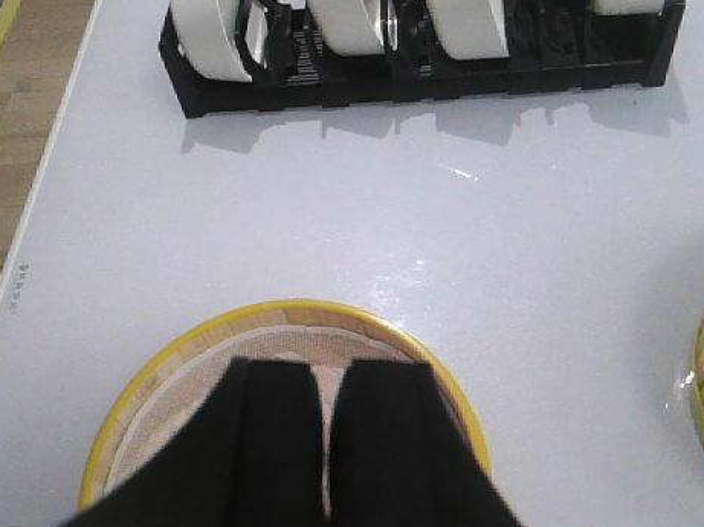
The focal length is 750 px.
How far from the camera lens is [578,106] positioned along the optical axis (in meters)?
0.614

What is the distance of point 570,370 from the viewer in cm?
48.4

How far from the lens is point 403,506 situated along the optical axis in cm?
8.1

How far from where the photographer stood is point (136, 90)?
2.273ft

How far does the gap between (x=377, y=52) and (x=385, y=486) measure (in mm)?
574

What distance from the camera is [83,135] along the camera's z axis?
2.184ft

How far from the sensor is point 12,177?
1823mm

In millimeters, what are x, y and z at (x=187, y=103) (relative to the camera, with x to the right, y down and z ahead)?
(-144, -140, 649)

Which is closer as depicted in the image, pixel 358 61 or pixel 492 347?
pixel 492 347

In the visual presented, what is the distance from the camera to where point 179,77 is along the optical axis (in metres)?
0.629

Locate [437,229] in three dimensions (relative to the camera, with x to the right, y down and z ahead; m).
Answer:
(0.064, -0.025, 0.561)

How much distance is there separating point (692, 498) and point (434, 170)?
0.290 meters

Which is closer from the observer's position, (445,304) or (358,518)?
(358,518)

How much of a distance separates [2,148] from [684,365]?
1829 millimetres

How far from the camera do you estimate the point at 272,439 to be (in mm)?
94

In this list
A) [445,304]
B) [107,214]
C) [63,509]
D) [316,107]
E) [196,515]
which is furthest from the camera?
[316,107]

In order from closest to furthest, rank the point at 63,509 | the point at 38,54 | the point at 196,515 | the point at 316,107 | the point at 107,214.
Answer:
the point at 196,515 → the point at 63,509 → the point at 107,214 → the point at 316,107 → the point at 38,54

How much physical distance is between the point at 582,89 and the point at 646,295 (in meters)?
0.201

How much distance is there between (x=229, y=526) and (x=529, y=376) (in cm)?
43.0

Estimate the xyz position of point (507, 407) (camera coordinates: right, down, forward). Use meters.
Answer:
(0.097, 0.090, 0.475)

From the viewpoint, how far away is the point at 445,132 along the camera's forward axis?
0.616 meters

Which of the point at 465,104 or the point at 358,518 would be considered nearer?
the point at 358,518

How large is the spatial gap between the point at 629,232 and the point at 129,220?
15.07 inches
